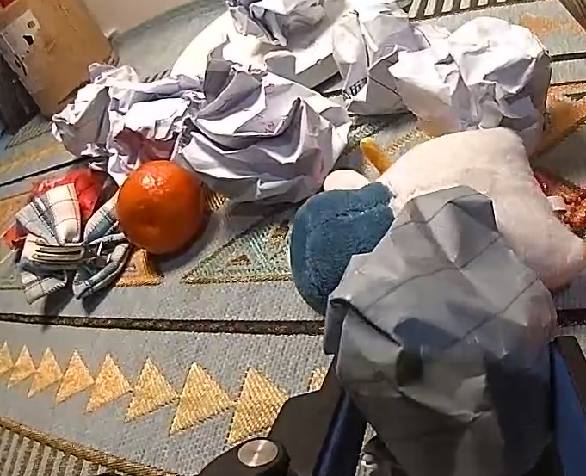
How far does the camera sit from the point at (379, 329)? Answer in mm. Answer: From where the picture was taken, the point at (379, 329) is about 92 millimetres away.
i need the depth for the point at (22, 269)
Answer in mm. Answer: Looking through the camera, the point at (22, 269) is about 258 millimetres away.
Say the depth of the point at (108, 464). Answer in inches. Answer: In camera coordinates, the point at (108, 464) has a depth of 7.3 inches.
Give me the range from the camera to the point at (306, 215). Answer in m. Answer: The depth of the point at (306, 215) is 0.149 metres.
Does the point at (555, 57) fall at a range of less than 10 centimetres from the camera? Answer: no
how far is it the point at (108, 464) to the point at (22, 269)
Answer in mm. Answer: Between the point at (108, 464) and the point at (22, 269), the distance is 121 millimetres.
